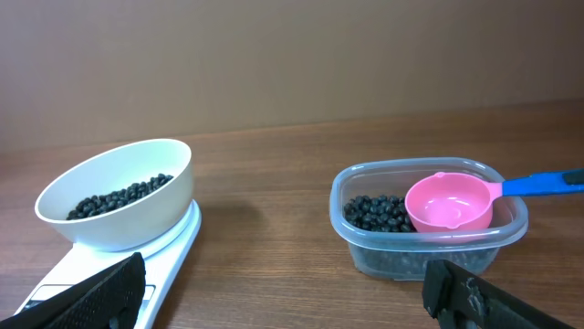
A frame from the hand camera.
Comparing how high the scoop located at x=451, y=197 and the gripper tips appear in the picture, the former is higher.
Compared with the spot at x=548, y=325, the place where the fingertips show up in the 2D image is higher.
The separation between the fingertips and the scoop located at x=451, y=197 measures 259 mm.
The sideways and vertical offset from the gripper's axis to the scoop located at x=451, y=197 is 162 mm to the right and 83 mm down.
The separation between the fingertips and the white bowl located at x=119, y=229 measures 251 mm.
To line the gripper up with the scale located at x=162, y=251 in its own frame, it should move 142 mm to the left and 155 mm down.
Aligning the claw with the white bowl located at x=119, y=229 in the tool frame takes 165 mm to the left and 104 mm down.
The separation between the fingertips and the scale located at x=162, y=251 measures 280 mm.
